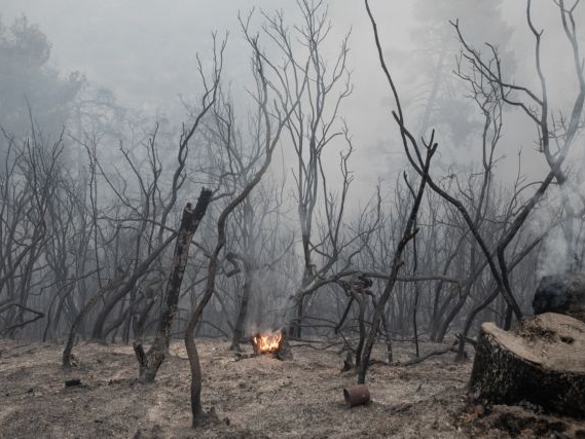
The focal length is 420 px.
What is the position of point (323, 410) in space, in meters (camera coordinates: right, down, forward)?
(0.25, 1.55, 3.41)

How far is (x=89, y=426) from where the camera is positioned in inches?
127

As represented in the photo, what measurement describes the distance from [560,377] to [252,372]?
3078 mm

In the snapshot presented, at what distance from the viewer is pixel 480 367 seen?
2.75m

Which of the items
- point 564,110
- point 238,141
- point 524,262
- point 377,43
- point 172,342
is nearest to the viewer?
point 377,43

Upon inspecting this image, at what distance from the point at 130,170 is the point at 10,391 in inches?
1300

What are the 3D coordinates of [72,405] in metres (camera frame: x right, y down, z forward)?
(-1.96, 1.65, 3.65)

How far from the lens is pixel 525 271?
433 inches

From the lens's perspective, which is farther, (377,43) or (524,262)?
(524,262)

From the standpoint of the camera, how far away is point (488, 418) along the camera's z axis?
2478mm

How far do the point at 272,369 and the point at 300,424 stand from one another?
168 centimetres

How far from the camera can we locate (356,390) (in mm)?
3396

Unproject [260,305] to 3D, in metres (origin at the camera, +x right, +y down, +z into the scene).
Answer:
(-0.51, 1.37, 6.61)

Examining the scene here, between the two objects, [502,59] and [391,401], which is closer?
[391,401]

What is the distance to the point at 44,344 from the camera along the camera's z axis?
22.6 ft

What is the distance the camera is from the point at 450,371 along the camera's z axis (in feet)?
16.1

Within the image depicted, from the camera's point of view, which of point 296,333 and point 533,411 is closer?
point 533,411

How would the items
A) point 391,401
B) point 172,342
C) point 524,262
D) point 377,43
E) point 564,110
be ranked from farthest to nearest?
point 564,110 > point 524,262 > point 172,342 > point 391,401 > point 377,43

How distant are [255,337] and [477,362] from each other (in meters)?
3.58

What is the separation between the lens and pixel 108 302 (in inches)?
270

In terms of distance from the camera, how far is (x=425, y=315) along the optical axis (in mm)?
12936

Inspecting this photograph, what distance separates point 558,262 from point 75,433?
6.90m

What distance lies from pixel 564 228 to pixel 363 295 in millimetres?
2901
